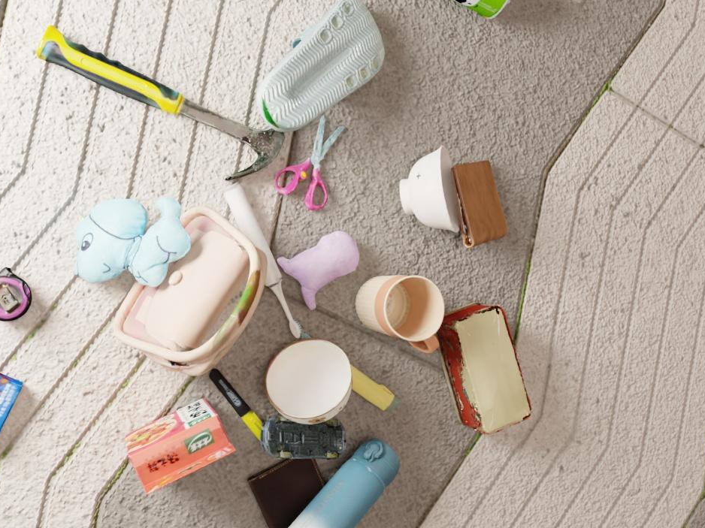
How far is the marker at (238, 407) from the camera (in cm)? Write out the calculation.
Edges: (210, 371), (261, 433)
Real span across the line of sight ≈ 10.6 cm
Apparent span = √((261 − 210)² + (433 − 371)²) = 80 px
Focal length ≈ 690 px
Depth = focal length × real span ÷ apparent span = 690 × 10.6 ÷ 80 = 91.4 cm
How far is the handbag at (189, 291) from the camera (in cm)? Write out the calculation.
Edges: (240, 231), (151, 360)
Real span across the line of sight ≈ 17.8 cm
Apparent span = √((240 − 151)² + (360 − 231)²) = 157 px
Depth = focal length × real span ÷ apparent span = 690 × 17.8 ÷ 157 = 78.2 cm
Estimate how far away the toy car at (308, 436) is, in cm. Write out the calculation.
Edges: (260, 436), (346, 441)
Real span across the line of sight ≈ 11.4 cm
Apparent span = √((346 − 260)² + (441 − 436)²) = 86 px
Depth = focal length × real span ÷ apparent span = 690 × 11.4 ÷ 86 = 91.5 cm
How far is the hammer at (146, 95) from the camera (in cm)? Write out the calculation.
Edges: (37, 54), (270, 163)
Real span across the line of sight ≈ 32.6 cm
Apparent span = √((270 − 37)² + (163 − 54)²) = 257 px
Depth = focal length × real span ÷ apparent span = 690 × 32.6 ÷ 257 = 87.5 cm
